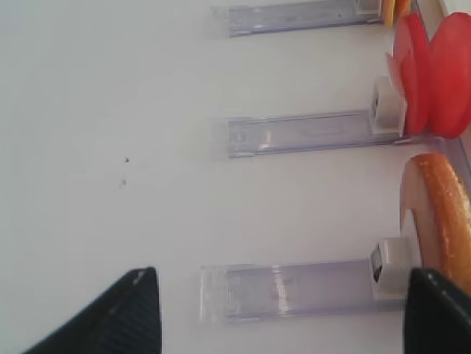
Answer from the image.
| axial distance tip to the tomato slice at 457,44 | 24.1 cm |
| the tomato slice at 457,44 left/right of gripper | right |
